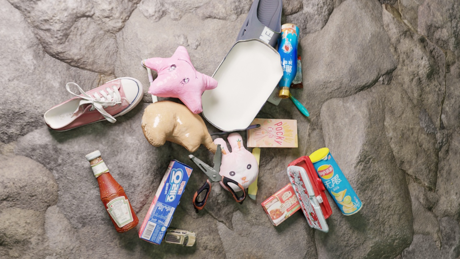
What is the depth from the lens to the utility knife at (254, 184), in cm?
95.2
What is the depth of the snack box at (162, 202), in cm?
84.2
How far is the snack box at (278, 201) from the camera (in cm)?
97.8
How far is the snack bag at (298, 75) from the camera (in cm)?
100.7
